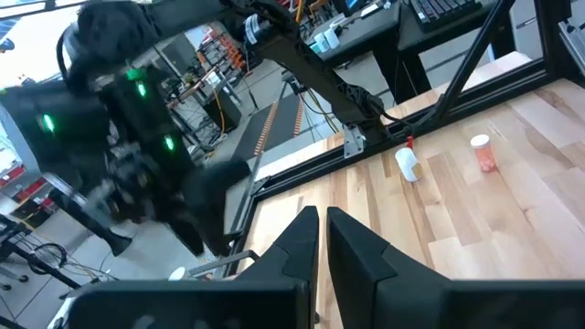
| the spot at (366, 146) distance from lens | 0.686 m |
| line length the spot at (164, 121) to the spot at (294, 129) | 2.926 m |
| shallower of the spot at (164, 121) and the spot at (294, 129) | the spot at (164, 121) |
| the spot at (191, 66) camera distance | 4.523 m |
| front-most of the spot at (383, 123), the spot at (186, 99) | the spot at (383, 123) |
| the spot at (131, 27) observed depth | 0.279 m |
